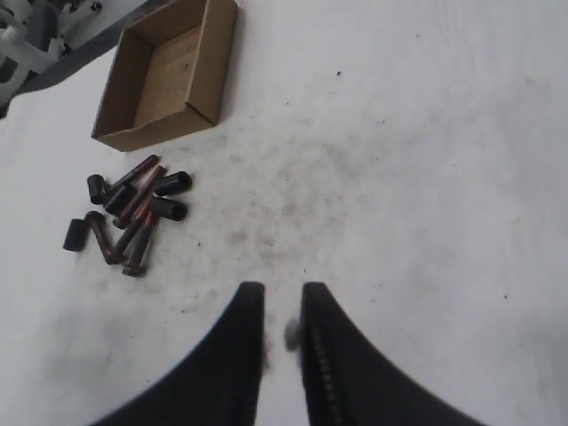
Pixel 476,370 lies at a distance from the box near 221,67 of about 0.334 m.
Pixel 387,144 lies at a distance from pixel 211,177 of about 0.160 m.
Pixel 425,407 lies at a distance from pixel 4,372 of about 0.502 m.
